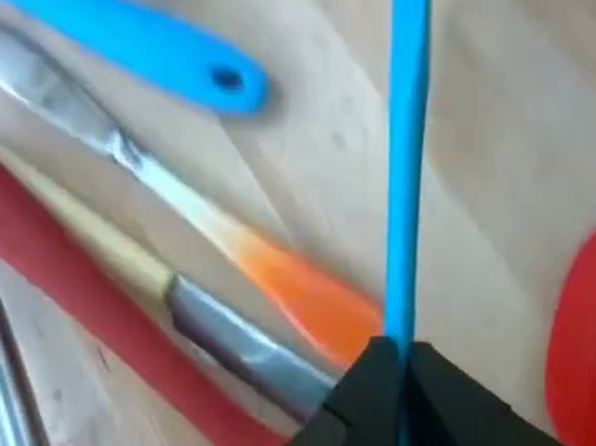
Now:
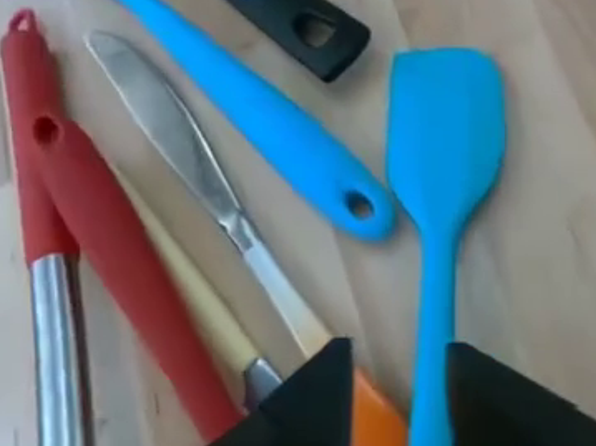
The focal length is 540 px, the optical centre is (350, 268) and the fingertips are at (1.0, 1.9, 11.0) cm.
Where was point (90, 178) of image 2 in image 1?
out of view
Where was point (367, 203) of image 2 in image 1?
[237, 75]
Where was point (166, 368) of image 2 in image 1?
[88, 324]
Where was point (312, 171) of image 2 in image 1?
[175, 64]
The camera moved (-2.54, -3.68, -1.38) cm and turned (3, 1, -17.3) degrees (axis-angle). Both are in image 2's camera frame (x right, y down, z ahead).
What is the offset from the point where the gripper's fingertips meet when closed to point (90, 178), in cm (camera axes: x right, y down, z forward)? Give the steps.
Match in image 1: out of view, so can't triangulate
Estimated depth ≈ 19.2 cm
Right of the camera = (x − centre x) × depth / focal length = (90 − 350) × 19.2 / 540 = -9.2 cm
Down from the camera = (y − centre y) × depth / focal length = (178 − 268) × 19.2 / 540 = -3.2 cm
From the fingertips = (right, down, depth) − fingertips = (-9.2, -3.2, 19.2) − (1.0, 1.9, 11.0) = (-10.2, -5.1, 8.2) cm
Would the fingertips close on that exact spot? no
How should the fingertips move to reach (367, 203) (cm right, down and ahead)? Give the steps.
Match in image 1: (237, 75)
Lens distortion: small
Corrected for the turn = (237, 75) rotated by (-3, -1, 17.3) degrees = (287, 80)
Parallax in y = 80 − 203 = -123 px
Pixels from centre = 80 − 268 = -188 px
Depth = (focal length × move down − pixels from centre × move ahead) / parallax = (540 × (-3.68) − (-188) × (-1.38)) / (-123) = (-1987.2 − 259.44) / (-123) = -2246.64 / (-123) = 18.3 cm
Right of the camera = (x − centre x) × depth / focal length = (367 − 350) × 18.3 / 540 = 0.6 cm
Down from the camera = (y − centre y) × depth / focal length = (203 − 268) × 18.3 / 540 = -2.2 cm
From the fingertips = (right, down, depth) − fingertips = (0.6, -2.2, 18.3) − (1.0, 1.9, 11.0) = (-0.4, -4.1, 7.3) cm
Would the fingertips close on that exact spot? no
